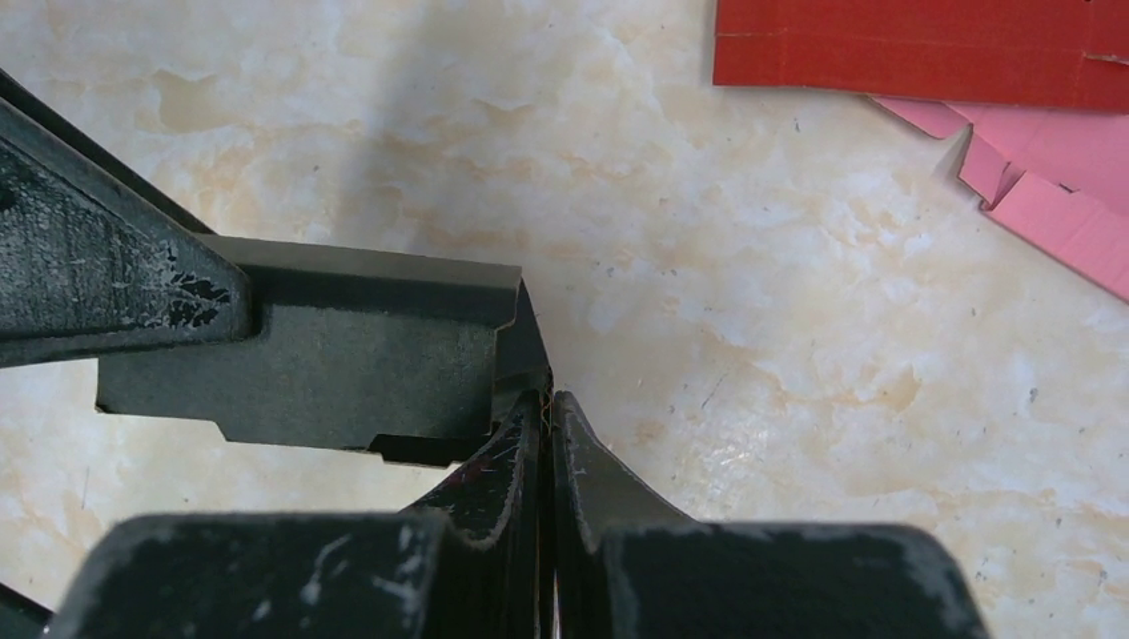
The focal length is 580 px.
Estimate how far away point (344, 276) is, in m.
0.116
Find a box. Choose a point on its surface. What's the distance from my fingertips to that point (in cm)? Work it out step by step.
Where the fingertips would meet: pixel (549, 403), depth ≈ 14.9 cm
Box: pixel (333, 349), depth ≈ 11.5 cm
Forward = object depth - fingertip depth = 11.5 - 14.9 = -3.4 cm
Right of the fingertips ≈ -4.2 cm
Down from the fingertips ≈ -1.5 cm
Total distance = sqrt(forward^2 + right^2 + down^2) = sqrt((-3.4)^2 + (-4.2)^2 + (-1.5)^2) = 5.6 cm
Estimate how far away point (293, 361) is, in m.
0.115
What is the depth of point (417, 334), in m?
0.115
